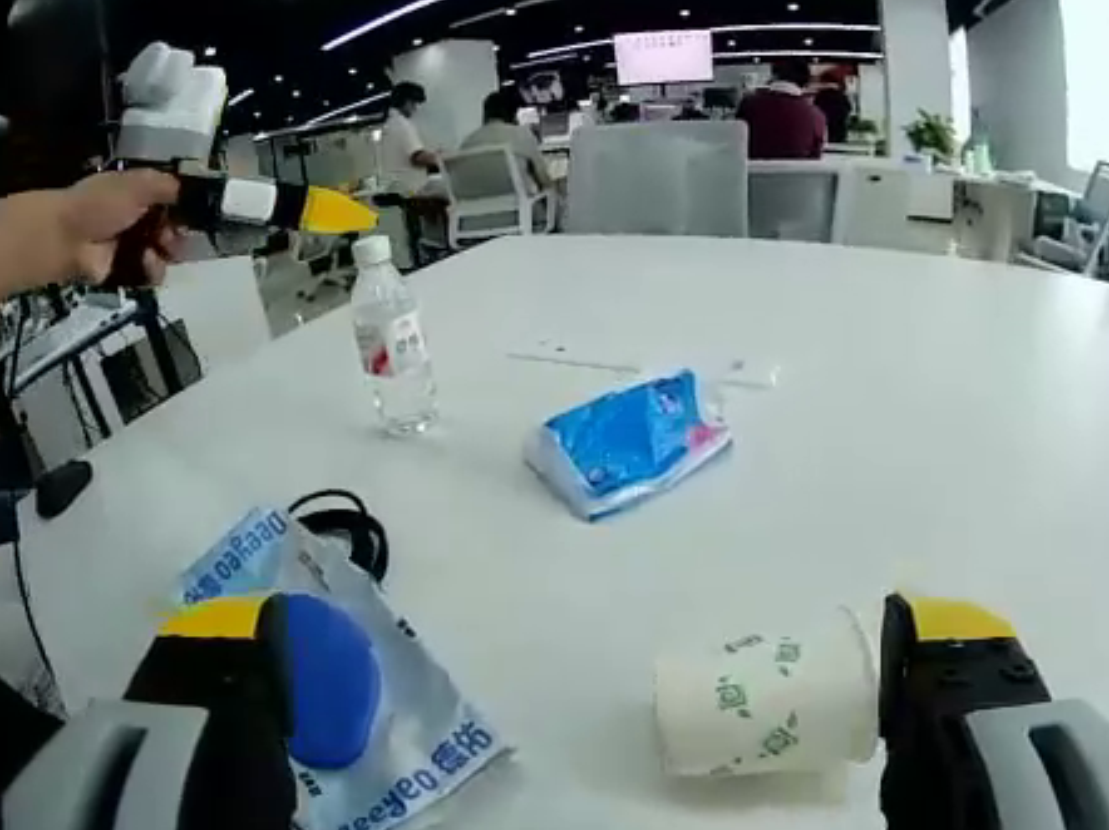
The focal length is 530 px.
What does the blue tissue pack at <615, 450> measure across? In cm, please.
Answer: The blue tissue pack at <615, 450> is approximately 8.4 cm in width.
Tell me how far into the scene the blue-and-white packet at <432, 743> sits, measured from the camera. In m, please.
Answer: The camera is separated from the blue-and-white packet at <432, 743> by 0.199 m.
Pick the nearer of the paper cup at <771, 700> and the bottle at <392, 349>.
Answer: In this photo, of the paper cup at <771, 700> and the bottle at <392, 349>, the one closer to the camera is the paper cup.
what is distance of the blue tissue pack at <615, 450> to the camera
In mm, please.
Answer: From where the picture was taken, the blue tissue pack at <615, 450> is about 386 mm away.
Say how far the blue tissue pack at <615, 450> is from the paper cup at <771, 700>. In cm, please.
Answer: The segment joining the blue tissue pack at <615, 450> and the paper cup at <771, 700> has a length of 23.9 cm.
